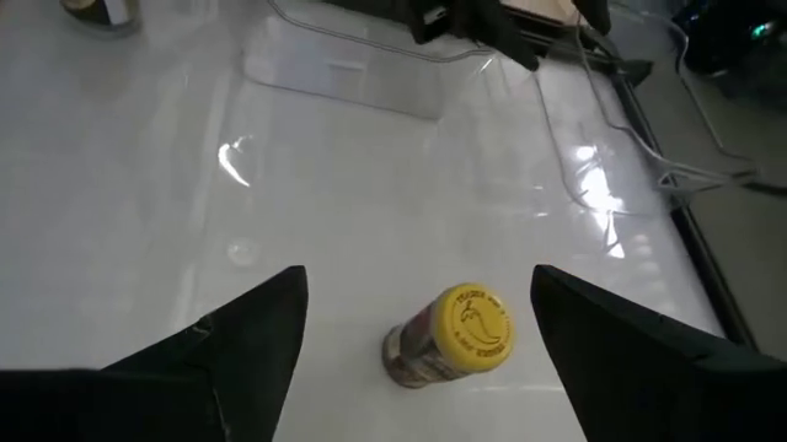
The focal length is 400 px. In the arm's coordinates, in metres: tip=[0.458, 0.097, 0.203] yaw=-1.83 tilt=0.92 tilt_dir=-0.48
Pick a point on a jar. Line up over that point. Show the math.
Jar: at (461, 334)
Where the gripper would land: (322, 390)
Offset right in the image ≈ 0.060 m
Offset up in the image ≈ 0.018 m
Image right, in the arm's axes = (cos(yaw), sin(yaw)) = (cos(-1.83), sin(-1.83)) = (-0.256, -0.967)
Image up, in the arm's axes = (-sin(yaw), cos(yaw)) = (0.967, -0.256)
Move = offset right × image right + offset up × image up = 0.060 × (-0.256, -0.967) + 0.018 × (0.967, -0.256) = (0.002, -0.063) m
New position = tip + move = (0.458, 0.097) + (0.002, -0.063) = (0.460, 0.034) m
Distance to move = √(0.002² + (-0.063)²) = 0.063 m
Lined up before moving (within 0.02 m)? 0.063 ≥ 0.02, so no
